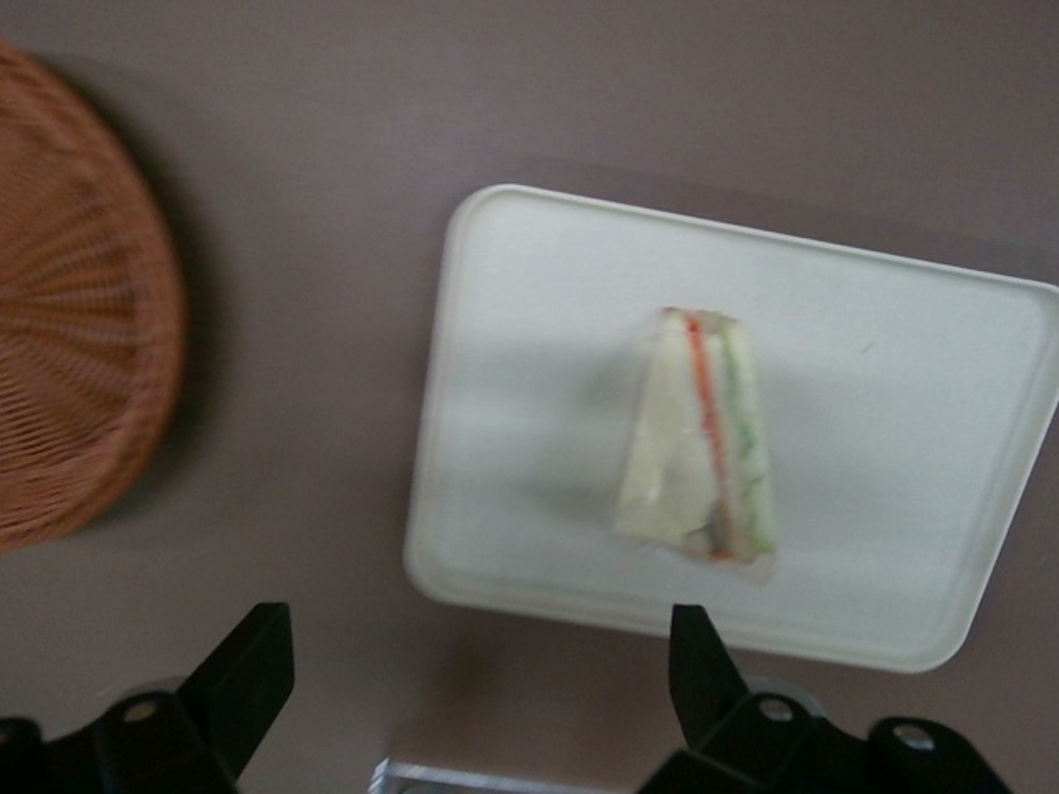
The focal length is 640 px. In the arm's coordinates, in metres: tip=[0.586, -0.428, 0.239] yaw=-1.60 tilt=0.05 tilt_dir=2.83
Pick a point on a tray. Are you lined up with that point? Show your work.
Tray: at (910, 373)
Where the gripper would land: (517, 410)
Error right in the image ≈ 0.236 m
Error up in the image ≈ 0.023 m
Image right, in the arm's axes = (cos(yaw), sin(yaw)) = (cos(-1.60), sin(-1.60)) = (-0.029, -1.000)
Image up, in the arm's axes = (-sin(yaw), cos(yaw)) = (1.000, -0.029)
Move = error right · image right + error up · image up = 0.236 · (-0.029, -1.000) + 0.023 · (1.000, -0.029) = (0.016, -0.237) m
Goal = tip + move = (0.586, -0.428) + (0.016, -0.237) = (0.602, -0.665) m
Length of the move = √(0.016² + (-0.237)²) = 0.238 m
Lined up (within 0.02 m)? 0.238 ≥ 0.02, so no
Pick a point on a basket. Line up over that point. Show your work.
Basket: at (90, 282)
Where the gripper would land: (517, 410)
Error right in the image ≈ -0.244 m
Error up in the image ≈ 0.080 m
Image right, in the arm's axes = (cos(yaw), sin(yaw)) = (cos(-1.60), sin(-1.60)) = (-0.029, -1.000)
Image up, in the arm's axes = (-sin(yaw), cos(yaw)) = (1.000, -0.029)
Move = error right · image right + error up · image up = -0.244 · (-0.029, -1.000) + 0.080 · (1.000, -0.029) = (0.087, 0.242) m
Goal = tip + move = (0.586, -0.428) + (0.087, 0.242) = (0.673, -0.186) m
Length of the move = √(0.087² + 0.242²) = 0.257 m
Lined up to begin with (within 0.02 m)? 0.257 ≥ 0.02, so no
